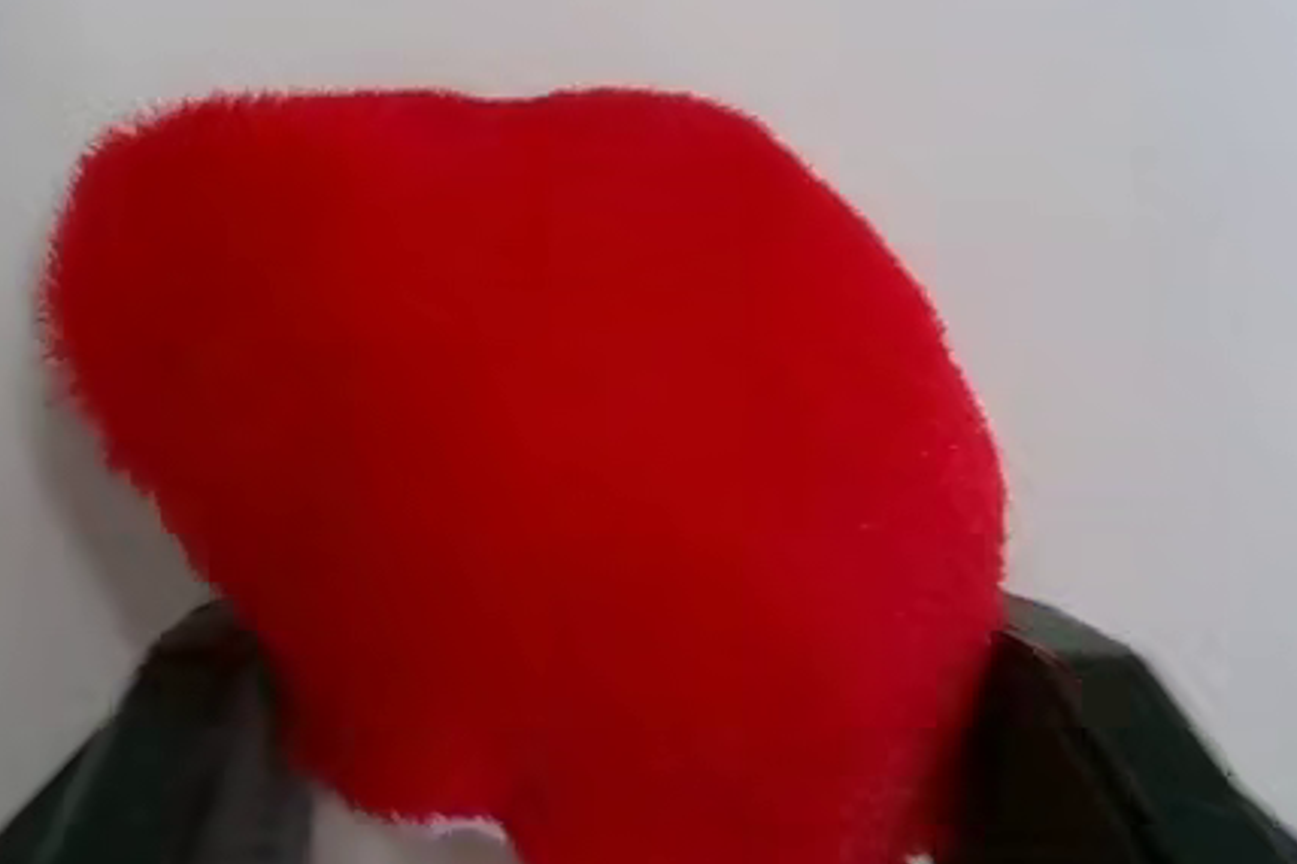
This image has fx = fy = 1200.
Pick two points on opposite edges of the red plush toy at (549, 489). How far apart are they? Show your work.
True size ~ 5.3 cm
Edge pixels: (273, 660), (900, 273)
Apparent size = sqrt((900 - 273)**2 + (660 - 273)**2) = 737 px
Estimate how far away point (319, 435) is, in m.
0.078
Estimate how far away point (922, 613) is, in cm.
7.6
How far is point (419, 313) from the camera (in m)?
0.076
